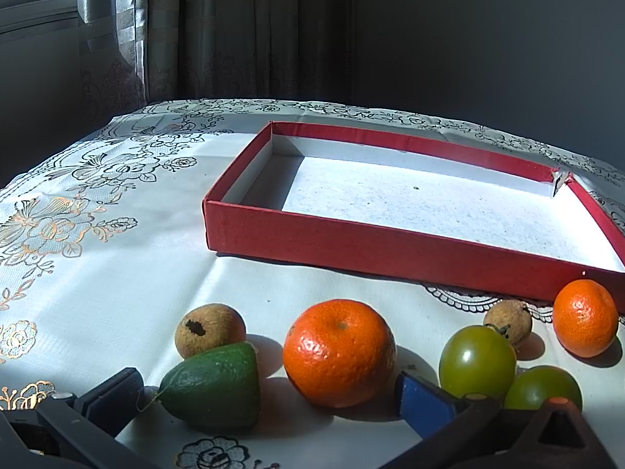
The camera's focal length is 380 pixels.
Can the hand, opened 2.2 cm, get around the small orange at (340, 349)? No.
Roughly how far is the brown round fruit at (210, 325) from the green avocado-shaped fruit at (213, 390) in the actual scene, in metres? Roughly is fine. Somewhere around 0.03 m.
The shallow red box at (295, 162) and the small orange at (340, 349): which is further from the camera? Looks like the shallow red box.
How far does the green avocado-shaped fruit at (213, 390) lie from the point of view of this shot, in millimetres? Roughly 126 mm.
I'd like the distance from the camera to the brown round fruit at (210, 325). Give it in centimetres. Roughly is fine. Looks like 15 cm.
